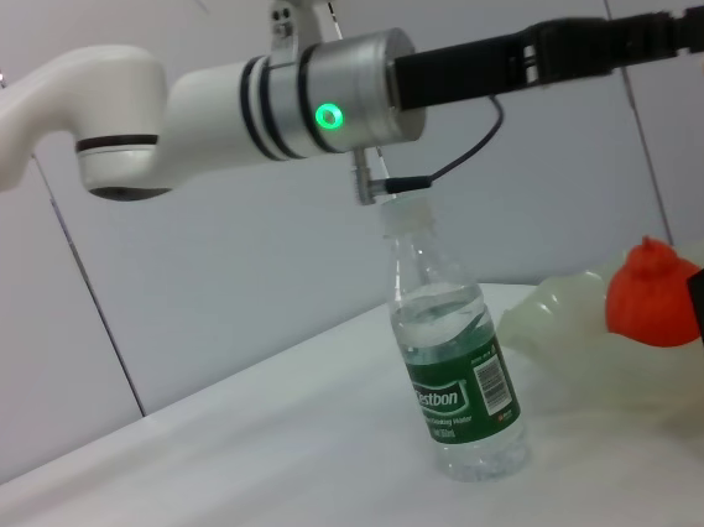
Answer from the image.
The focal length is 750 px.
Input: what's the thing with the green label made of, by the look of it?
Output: clear plastic
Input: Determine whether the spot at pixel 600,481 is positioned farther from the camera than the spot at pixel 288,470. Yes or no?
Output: no
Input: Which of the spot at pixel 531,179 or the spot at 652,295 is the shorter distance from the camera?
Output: the spot at 652,295
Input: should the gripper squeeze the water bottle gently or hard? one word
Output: Gently
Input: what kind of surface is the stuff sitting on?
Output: A plain white tabletop with pale panels behind it.
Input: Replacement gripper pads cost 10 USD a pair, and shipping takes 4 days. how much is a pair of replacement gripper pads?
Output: 10 USD
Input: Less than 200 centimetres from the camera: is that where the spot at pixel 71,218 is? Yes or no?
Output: yes
